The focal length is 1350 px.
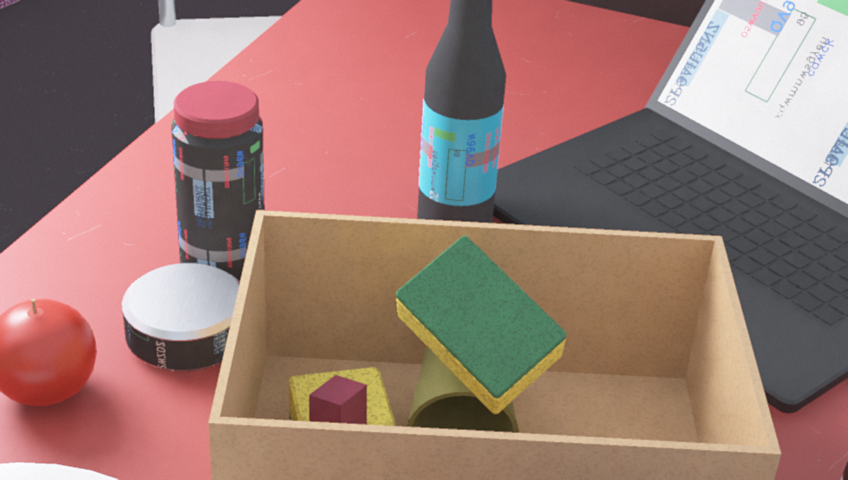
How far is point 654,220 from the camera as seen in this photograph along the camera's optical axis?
107.9 centimetres

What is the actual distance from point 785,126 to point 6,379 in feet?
2.185

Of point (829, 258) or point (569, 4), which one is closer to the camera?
point (829, 258)

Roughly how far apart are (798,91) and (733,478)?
51.6cm

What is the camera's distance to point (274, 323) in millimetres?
916

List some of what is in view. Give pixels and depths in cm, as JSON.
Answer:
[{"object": "jar", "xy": [217, 172], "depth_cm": 92.8}, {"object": "laptop", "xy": [732, 176], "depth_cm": 113.8}]

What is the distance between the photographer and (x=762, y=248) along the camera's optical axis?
1054 mm

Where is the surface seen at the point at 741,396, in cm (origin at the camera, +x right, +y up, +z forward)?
(18.3, -9.0, 77.8)

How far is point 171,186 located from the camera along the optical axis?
43.51 inches

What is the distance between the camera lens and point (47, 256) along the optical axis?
40.08 inches

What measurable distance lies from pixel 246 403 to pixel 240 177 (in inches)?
7.09

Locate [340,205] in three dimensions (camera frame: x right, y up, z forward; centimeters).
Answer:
(-6.8, 2.8, 109.5)

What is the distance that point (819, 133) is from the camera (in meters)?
1.125

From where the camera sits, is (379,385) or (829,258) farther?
(829,258)

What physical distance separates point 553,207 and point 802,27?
0.904ft

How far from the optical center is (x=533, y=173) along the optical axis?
112.8 cm

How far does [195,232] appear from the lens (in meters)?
0.960
